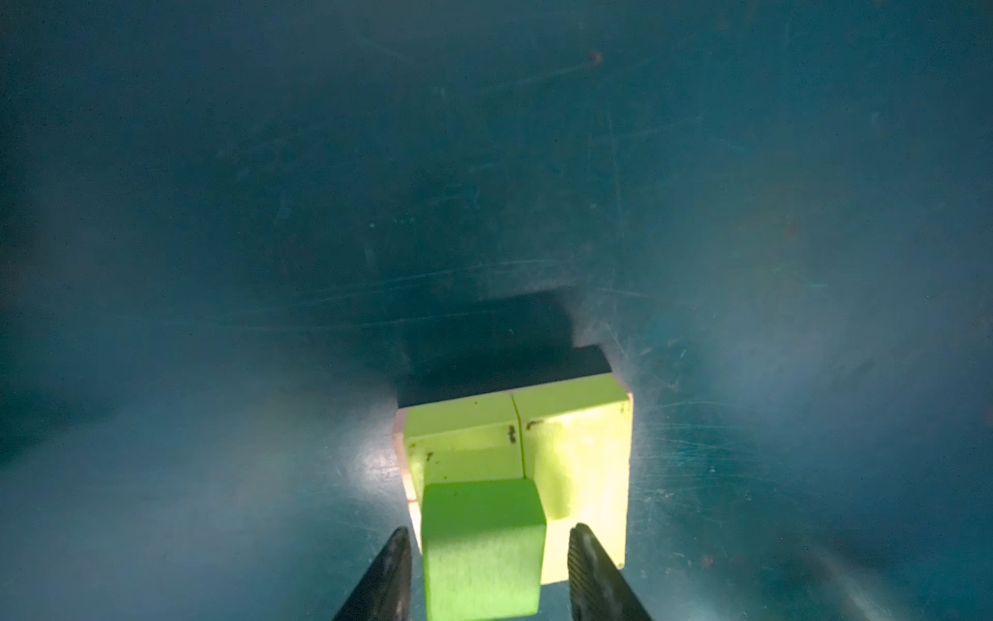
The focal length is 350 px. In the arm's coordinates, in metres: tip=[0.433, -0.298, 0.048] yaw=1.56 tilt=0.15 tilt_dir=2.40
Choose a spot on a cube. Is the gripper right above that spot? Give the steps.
Cube: at (481, 542)
Spot straight below the gripper: (486, 540)
Error right in the image ≈ -0.002 m
Error up in the image ≈ 0.008 m
Image right, in the arm's axes = (cos(yaw), sin(yaw)) = (cos(1.56), sin(1.56)) = (0.011, 1.000)
Image up, in the arm's axes = (-sin(yaw), cos(yaw)) = (-1.000, 0.011)
Move = error right * image right + error up * image up = -0.002 * (0.011, 1.000) + 0.008 * (-1.000, 0.011) = (-0.008, -0.002) m
New position = tip + move = (0.433, -0.298) + (-0.008, -0.002) = (0.425, -0.300) m
Length of the move = sqrt((-0.008)^2 + (-0.002)^2) = 0.008 m
Lined up (within 0.02 m)? 0.008 < 0.02, so yes
